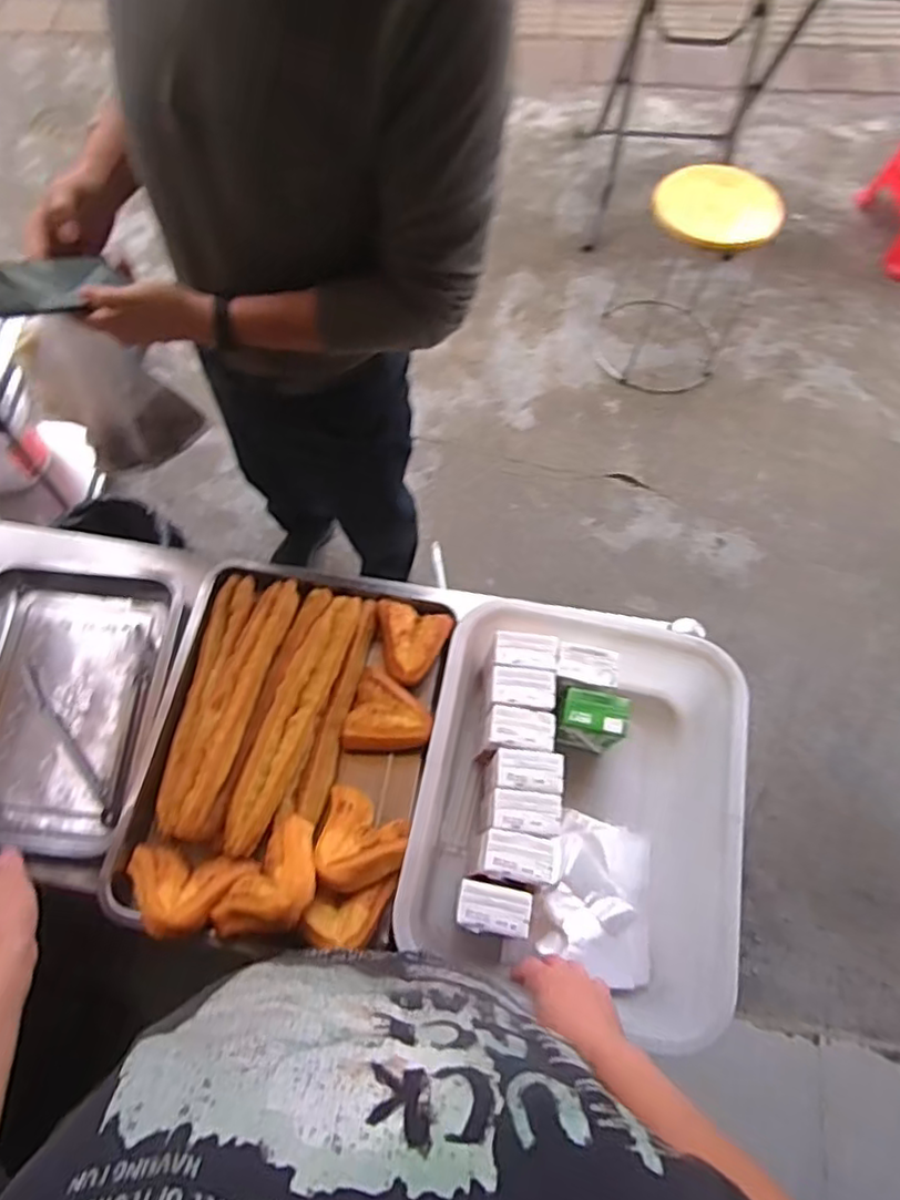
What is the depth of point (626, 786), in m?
0.710
